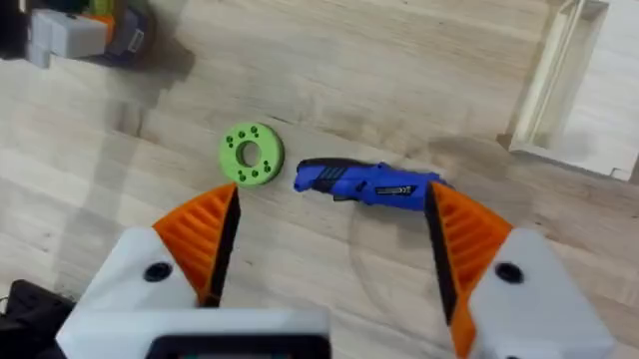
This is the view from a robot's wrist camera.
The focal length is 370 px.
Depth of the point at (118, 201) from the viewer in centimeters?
About 57.3 centimetres.
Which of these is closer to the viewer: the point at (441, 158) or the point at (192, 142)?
The point at (441, 158).
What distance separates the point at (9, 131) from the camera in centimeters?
About 61.4 centimetres.
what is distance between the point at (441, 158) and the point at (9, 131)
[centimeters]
About 69.7 centimetres.
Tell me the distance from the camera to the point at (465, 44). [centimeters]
About 46.6 centimetres.
